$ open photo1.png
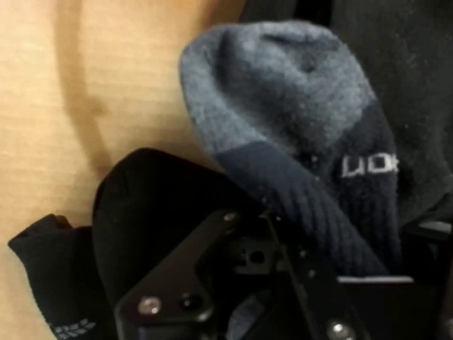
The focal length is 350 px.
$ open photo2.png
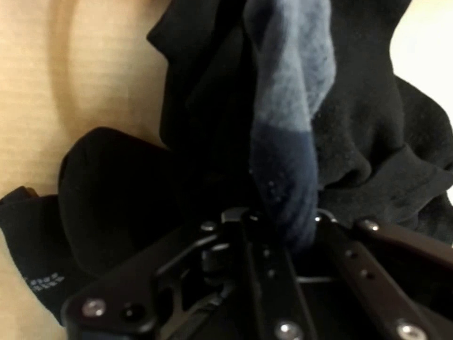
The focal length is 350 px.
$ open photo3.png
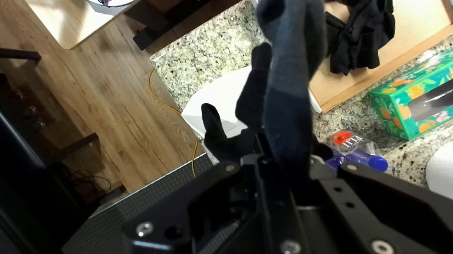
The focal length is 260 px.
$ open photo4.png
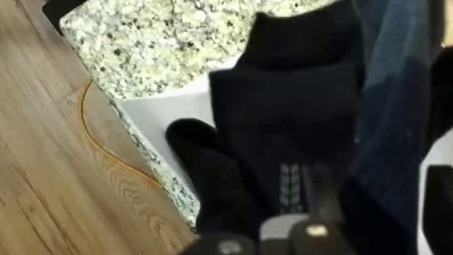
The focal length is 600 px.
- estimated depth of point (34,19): 148.3 cm
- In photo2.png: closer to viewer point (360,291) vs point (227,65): point (360,291)
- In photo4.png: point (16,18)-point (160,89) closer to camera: point (160,89)
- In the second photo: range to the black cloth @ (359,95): 17.7 cm
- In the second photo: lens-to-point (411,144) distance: 19.2 cm
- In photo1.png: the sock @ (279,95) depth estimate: 11.5 cm
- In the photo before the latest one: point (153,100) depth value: 152.3 cm
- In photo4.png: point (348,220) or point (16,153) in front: point (348,220)
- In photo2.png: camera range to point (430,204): 20.0 cm
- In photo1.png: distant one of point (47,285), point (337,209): point (47,285)
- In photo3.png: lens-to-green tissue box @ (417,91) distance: 57.2 cm
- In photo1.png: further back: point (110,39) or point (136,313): point (110,39)
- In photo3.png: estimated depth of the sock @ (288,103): 10.0 cm
